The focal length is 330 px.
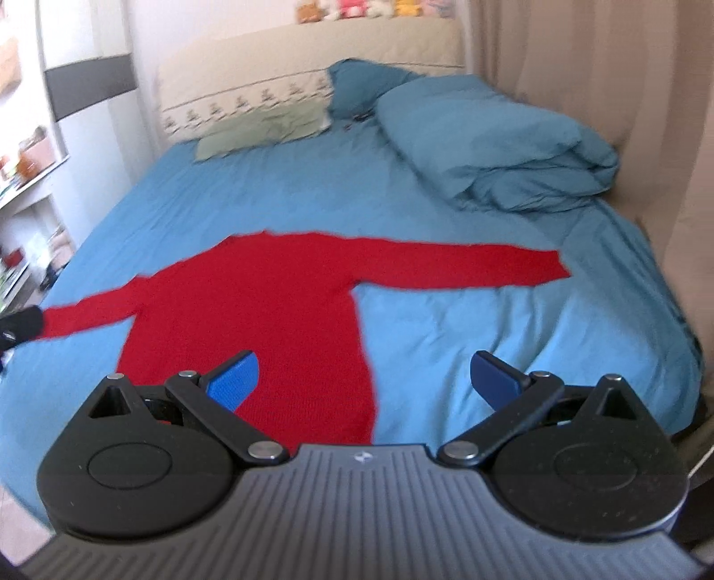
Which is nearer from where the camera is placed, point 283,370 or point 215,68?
point 283,370

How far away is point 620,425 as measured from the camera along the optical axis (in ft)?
0.175

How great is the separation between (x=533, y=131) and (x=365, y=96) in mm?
1036

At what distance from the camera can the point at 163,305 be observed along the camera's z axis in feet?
1.862

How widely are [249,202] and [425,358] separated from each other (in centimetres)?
68.8

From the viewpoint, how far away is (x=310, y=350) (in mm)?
462

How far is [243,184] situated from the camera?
1009 millimetres

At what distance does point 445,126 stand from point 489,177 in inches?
7.25

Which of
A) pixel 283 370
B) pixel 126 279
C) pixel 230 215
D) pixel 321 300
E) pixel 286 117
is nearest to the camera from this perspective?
pixel 283 370

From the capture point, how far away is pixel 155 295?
59.8cm

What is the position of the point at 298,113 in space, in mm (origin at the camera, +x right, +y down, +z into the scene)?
(-284, -746, 1330)

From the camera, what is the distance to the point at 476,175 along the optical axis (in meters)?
0.675

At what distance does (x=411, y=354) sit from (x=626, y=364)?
33.5cm

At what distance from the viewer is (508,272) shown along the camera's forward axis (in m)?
0.548

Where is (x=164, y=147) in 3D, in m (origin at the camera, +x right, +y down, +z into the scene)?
(-1.228, -0.827, 1.680)

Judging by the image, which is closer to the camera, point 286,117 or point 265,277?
point 265,277

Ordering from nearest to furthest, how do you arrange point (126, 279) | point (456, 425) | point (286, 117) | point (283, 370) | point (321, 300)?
point (456, 425) → point (283, 370) → point (321, 300) → point (126, 279) → point (286, 117)

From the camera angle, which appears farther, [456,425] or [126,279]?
[126,279]

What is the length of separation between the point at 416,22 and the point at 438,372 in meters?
1.785

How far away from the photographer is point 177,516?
0.118 feet

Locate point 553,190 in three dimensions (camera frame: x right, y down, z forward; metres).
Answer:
(0.454, -0.216, 0.677)

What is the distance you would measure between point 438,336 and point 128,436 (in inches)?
17.47

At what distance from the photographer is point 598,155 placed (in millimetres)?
620
